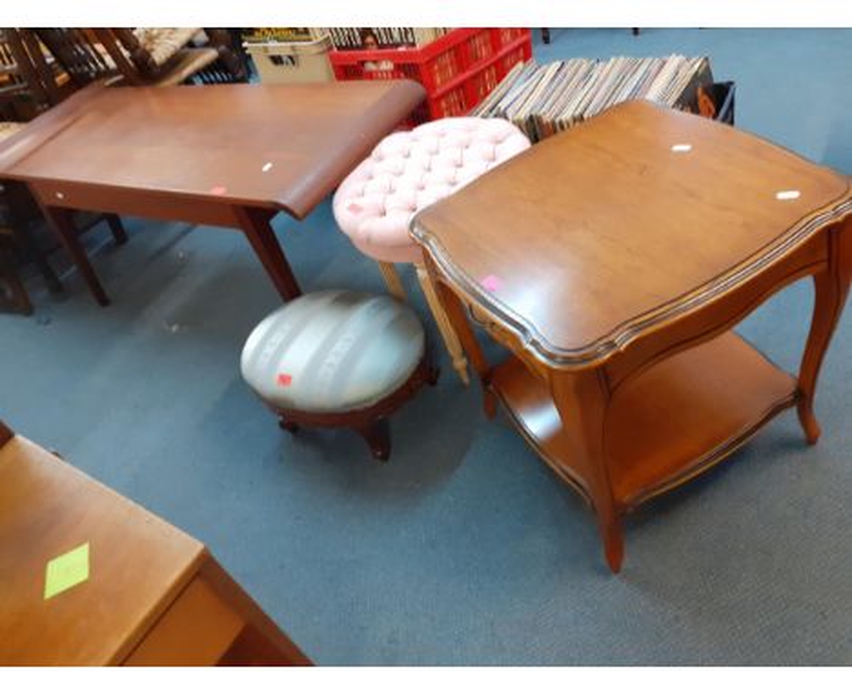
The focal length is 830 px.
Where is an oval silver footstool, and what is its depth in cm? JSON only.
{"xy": [339, 363], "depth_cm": 138.8}
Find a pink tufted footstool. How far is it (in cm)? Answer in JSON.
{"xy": [415, 190], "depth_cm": 136.8}
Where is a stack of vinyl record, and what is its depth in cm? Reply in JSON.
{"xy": [588, 90], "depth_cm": 163.8}
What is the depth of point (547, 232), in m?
1.051
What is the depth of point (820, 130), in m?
1.857
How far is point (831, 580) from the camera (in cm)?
117.8
